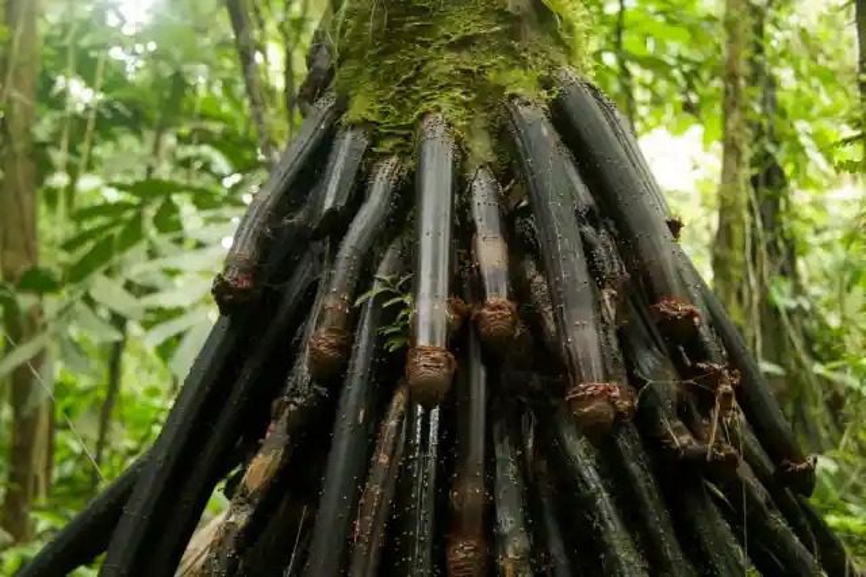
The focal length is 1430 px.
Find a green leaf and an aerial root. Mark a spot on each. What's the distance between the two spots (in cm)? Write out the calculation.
Green leaf: at (161, 188), depth ≈ 310.5 cm
Aerial root: at (600, 405), depth ≈ 151.6 cm
Gap across the image ≈ 83.9 cm
Depth gap = 310.5 - 151.6 = 158.9 cm
Distance = √(gap across the image² + depth gap²) = √(83.9² + 158.9²) = 179.7 cm
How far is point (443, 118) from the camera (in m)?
1.97
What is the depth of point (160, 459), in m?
1.85
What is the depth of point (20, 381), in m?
3.63
